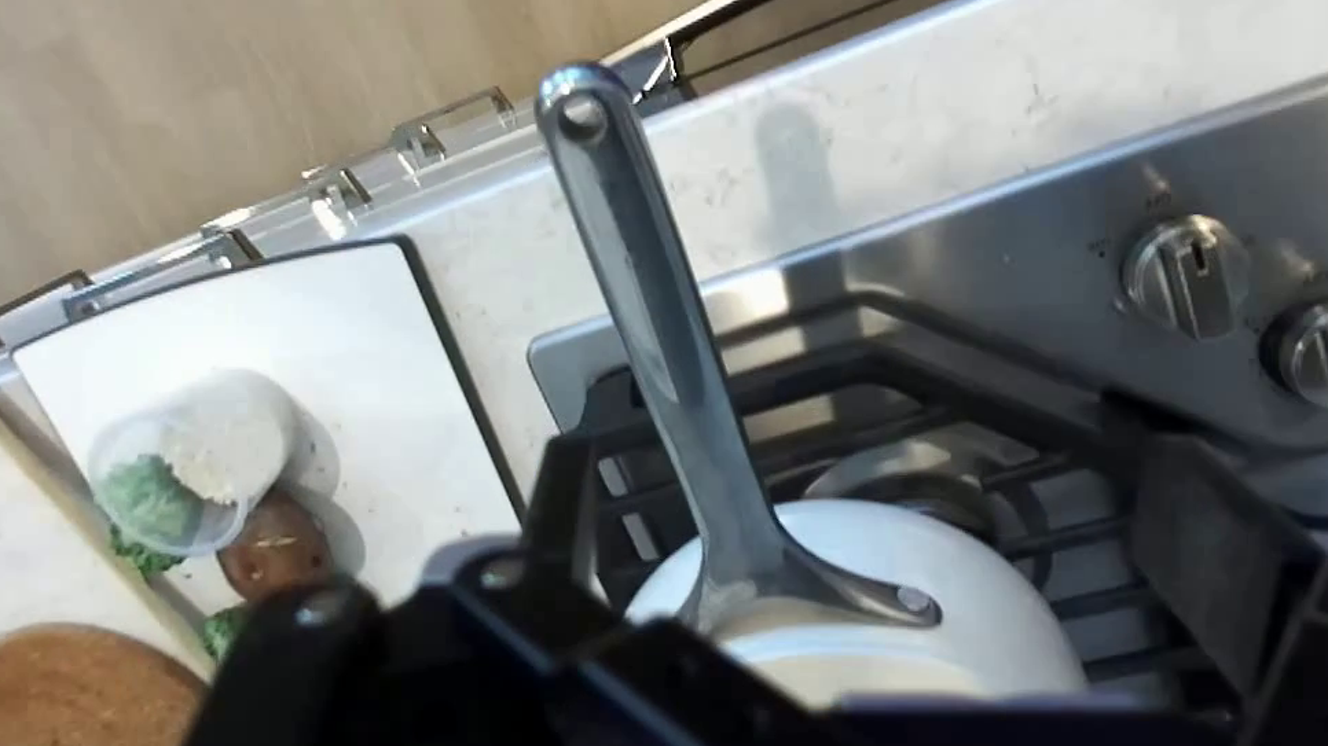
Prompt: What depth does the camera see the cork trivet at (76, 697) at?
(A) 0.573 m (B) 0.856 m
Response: A

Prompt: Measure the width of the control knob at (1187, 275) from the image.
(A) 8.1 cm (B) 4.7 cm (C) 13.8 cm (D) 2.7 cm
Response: B

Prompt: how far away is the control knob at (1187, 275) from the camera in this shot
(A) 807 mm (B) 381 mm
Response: B

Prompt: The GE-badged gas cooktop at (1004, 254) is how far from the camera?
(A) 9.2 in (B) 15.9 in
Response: B

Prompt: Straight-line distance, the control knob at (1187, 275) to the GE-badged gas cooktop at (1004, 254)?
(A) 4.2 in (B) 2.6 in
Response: B

